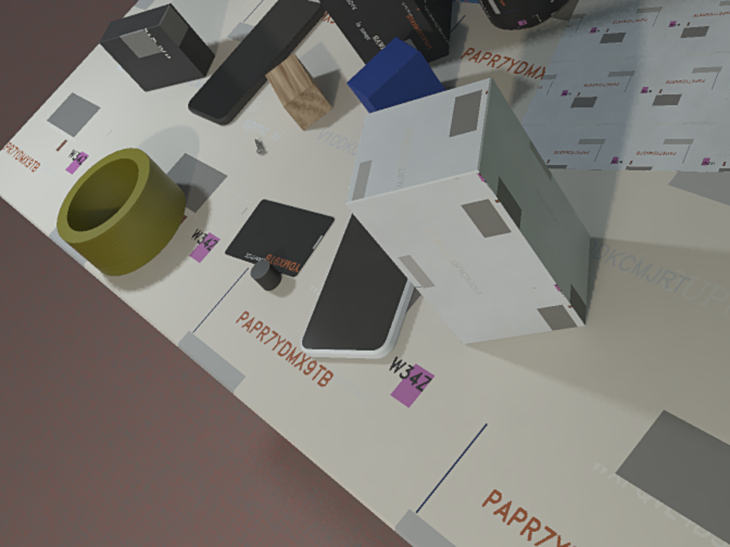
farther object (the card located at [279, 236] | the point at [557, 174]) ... The card located at [279, 236]
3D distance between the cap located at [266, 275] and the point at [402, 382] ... 15.2 cm
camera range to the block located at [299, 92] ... 82.0 cm
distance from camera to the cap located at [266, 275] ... 73.6 cm
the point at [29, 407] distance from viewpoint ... 208.6 cm
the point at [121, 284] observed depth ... 84.9 cm
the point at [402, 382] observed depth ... 63.4 cm
